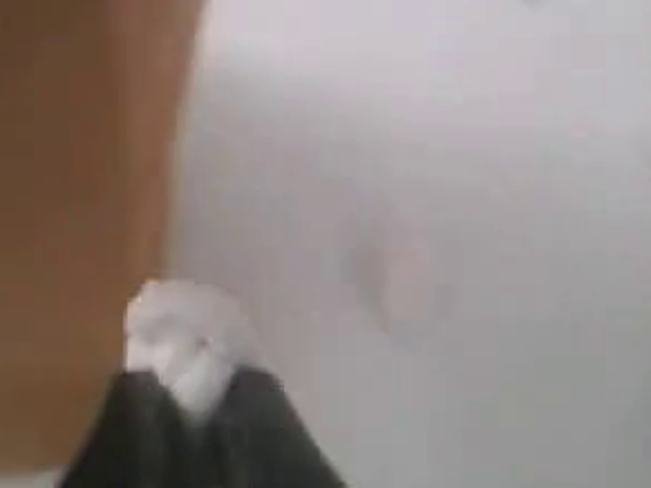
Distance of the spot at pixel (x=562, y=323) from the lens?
31.9 centimetres
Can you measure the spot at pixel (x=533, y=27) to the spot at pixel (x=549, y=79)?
1.9 centimetres
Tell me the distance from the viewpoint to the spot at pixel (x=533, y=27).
35.7 centimetres
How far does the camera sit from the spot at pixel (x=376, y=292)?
32.1 centimetres
